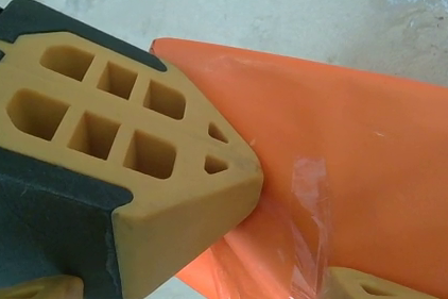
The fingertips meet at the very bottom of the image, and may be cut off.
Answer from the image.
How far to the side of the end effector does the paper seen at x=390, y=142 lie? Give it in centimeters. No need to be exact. Roughly 4 cm right for the paper seen at x=390, y=142.
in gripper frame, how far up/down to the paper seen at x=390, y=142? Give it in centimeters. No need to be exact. The up/down offset of the paper seen at x=390, y=142 from the tool axis, in the gripper frame, is 3 cm up.
